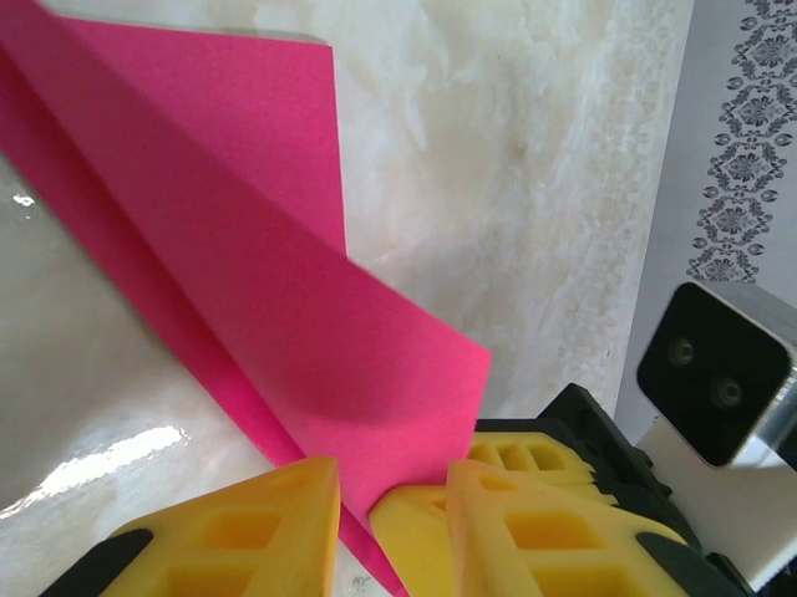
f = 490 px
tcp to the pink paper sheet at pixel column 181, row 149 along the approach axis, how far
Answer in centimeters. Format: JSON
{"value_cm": 2.4}
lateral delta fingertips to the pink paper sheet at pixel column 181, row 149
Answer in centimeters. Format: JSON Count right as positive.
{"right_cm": -4.0}
